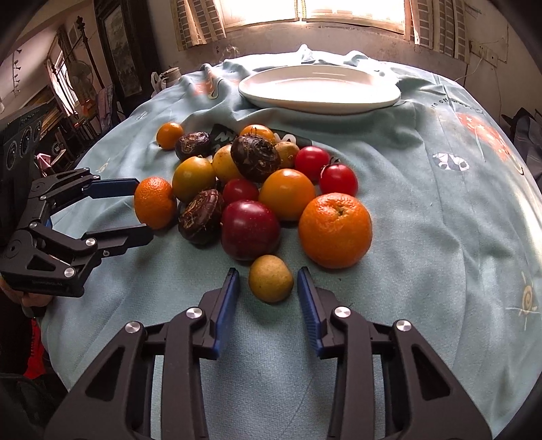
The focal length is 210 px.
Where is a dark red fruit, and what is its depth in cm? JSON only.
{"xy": [251, 229], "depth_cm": 11.9}
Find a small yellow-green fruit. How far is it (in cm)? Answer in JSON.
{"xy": [271, 279], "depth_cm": 10.8}
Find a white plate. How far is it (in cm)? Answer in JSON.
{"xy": [318, 104], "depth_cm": 19.3}
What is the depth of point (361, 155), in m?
0.17
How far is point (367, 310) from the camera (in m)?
0.10
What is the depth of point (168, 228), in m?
0.17
